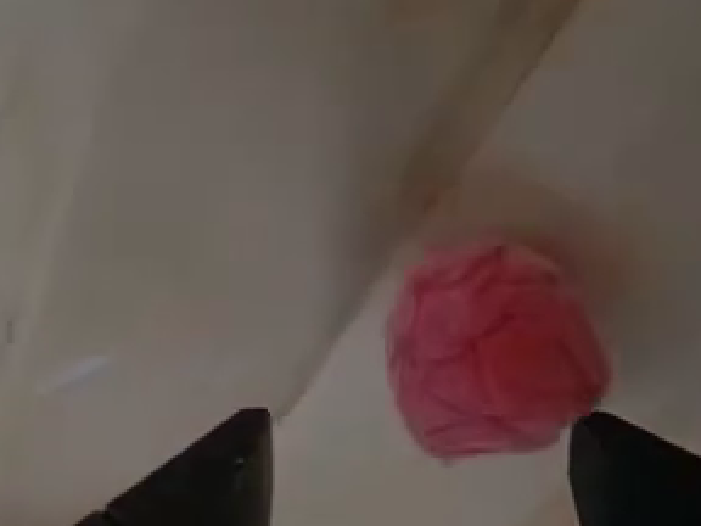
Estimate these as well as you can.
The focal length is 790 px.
<question>The surface at column 244, row 305 is further than the surface at column 631, row 108 by how much, in centimetres?</question>
<answer>Roughly 3.2cm</answer>
<question>Give me the range from the camera to the surface at column 514, row 271. (in centimetres)</question>
<answer>Roughly 9.8cm</answer>
<question>How far does the camera sit from the surface at column 692, row 349, in centimetres?</question>
<answer>Roughly 11.1cm</answer>
<question>please estimate depth for the surface at column 310, row 6
(in centimetres)</question>
<answer>Roughly 9.7cm</answer>
<question>Is the separation between the surface at column 519, row 115 and the camera under 20cm?</question>
<answer>Yes</answer>
<question>The surface at column 259, row 254 — depth, in centimetres?</question>
<answer>Roughly 12.0cm</answer>
<question>Taking depth into account, what's the distance between the surface at column 519, row 115 and the surface at column 514, row 271, in centimetres?</question>
<answer>Roughly 1.9cm</answer>
